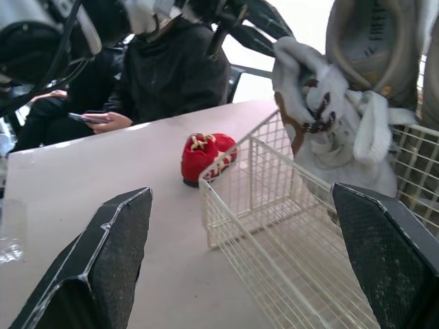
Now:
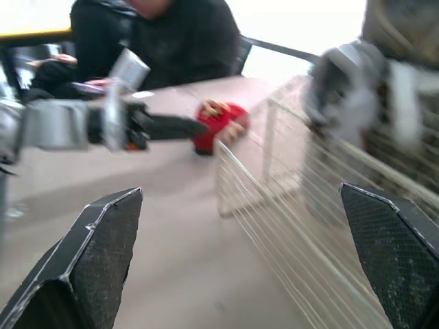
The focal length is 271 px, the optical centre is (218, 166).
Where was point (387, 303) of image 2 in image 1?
on the gripper
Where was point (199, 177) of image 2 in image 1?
[189, 209]
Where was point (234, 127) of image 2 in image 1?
[222, 158]
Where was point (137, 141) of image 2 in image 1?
moved
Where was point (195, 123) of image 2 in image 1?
moved
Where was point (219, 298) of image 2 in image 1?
out of view
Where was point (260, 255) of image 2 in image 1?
[247, 287]
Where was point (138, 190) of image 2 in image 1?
on the gripper
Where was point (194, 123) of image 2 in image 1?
moved
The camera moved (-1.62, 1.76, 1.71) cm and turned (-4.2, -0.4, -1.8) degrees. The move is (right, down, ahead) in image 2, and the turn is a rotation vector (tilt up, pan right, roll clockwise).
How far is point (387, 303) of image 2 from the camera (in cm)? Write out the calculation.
Same point in image 1: it moves with the camera, so can't triangulate
Depth by eye ≈ 7.3 cm
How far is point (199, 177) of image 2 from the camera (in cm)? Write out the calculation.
Same point in image 1: (189, 209)
Lens distortion: small
Corrected for the turn = (189, 209) rotated by (4.2, 0.4, 1.8) degrees = (190, 188)
Shift in y = 188 - 177 = 11 px
Pixels from centre = 188 - 166 = 22 px
Depth = (focal length × move down - pixels from centre × move ahead) / shift = (271 × 1.76 - 22 × 1.71) / 11 = (476.96 - 37.62) / 11 = 439.34 / 11 = 39.9 cm
